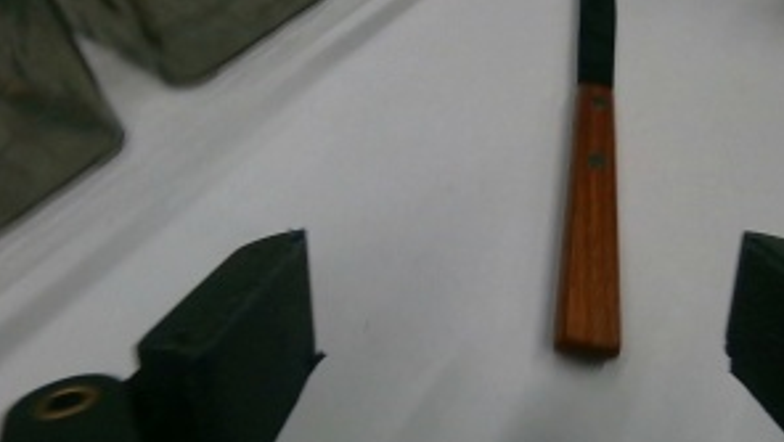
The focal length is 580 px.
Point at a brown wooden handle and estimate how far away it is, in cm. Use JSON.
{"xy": [586, 337], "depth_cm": 14.0}
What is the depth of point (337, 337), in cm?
14.5
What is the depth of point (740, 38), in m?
0.234
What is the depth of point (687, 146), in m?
0.195
